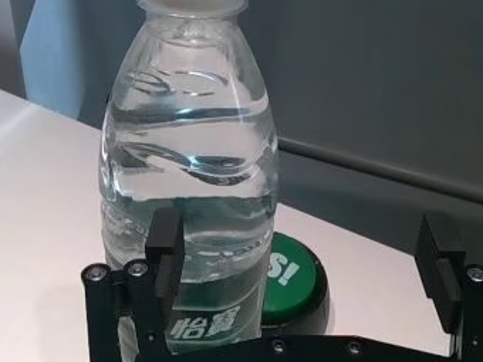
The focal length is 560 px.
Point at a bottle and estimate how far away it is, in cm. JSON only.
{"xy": [188, 129], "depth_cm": 15.1}
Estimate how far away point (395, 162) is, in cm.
69.3
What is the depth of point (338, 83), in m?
0.868
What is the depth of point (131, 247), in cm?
17.9
